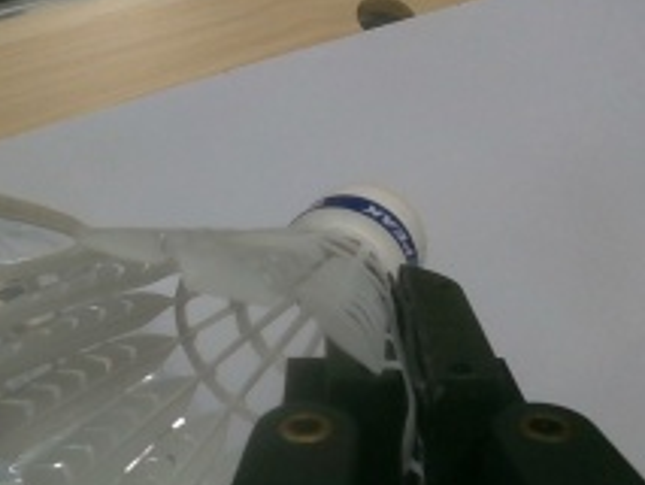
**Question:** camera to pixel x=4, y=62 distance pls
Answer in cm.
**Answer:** It's roughly 42.1 centimetres from the lens.

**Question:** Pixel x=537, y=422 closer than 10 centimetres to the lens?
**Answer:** Yes

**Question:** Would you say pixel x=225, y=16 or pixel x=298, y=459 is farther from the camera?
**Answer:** Pixel x=225, y=16 is the farther one.

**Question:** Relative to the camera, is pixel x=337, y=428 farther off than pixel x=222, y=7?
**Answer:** No

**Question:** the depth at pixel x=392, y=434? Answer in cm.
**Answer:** About 8.3 centimetres.

